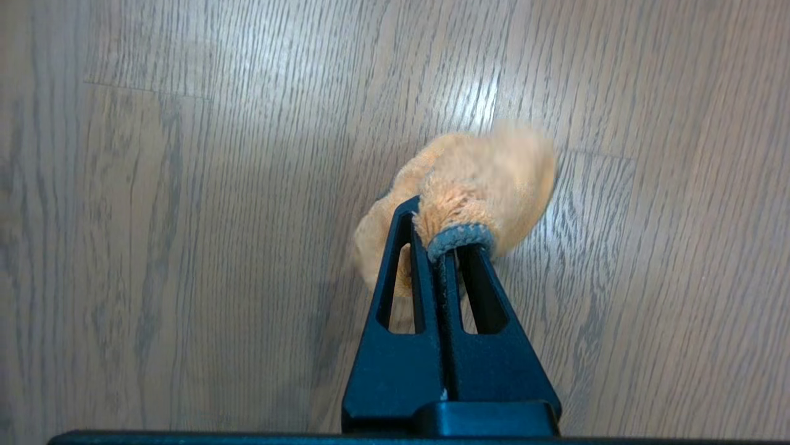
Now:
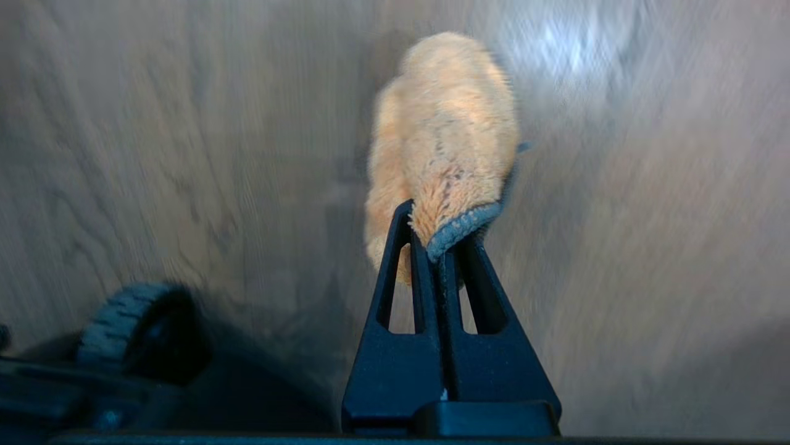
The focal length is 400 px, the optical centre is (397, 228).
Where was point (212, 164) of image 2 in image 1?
[153, 407]
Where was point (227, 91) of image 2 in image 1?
[180, 332]
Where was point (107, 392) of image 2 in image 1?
out of view
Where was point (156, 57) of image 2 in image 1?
[111, 296]
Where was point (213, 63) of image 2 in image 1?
[170, 305]
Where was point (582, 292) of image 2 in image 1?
out of view
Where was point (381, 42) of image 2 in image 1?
[343, 293]
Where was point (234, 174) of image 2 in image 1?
[177, 419]
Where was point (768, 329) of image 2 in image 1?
out of view
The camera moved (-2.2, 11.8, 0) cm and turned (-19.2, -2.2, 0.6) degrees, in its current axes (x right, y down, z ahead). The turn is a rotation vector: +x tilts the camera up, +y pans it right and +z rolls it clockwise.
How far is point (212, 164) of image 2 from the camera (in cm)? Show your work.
Match in image 1: (153, 407)
Lens distortion: small
Corrected for the turn = (153, 407) rotated by (19.2, 2.2, -0.6) degrees = (194, 262)
Disparity in y = 262 − 164 = 98 px
Pixels from centre = 262 − 228 = 34 px
Depth = (focal length × move down − pixels from centre × move ahead) / disparity = (400 × 11.8 − 34 × 0) / 98 = (4720 − 0) / 98 = 4720 / 98 = 48.2 cm
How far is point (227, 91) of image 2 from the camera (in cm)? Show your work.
Match in image 1: (180, 332)
Lens distortion: small
Corrected for the turn = (180, 332) rotated by (19.2, 2.2, -0.6) degrees = (206, 197)
Disparity in y = 197 − 91 = 106 px
Pixels from centre = 197 − 228 = -31 px
Depth = (focal length × move down − pixels from centre × move ahead) / disparity = (400 × 11.8 − (-31) × 0) / 106 = (4720 − 0) / 106 = 4720 / 106 = 44.5 cm
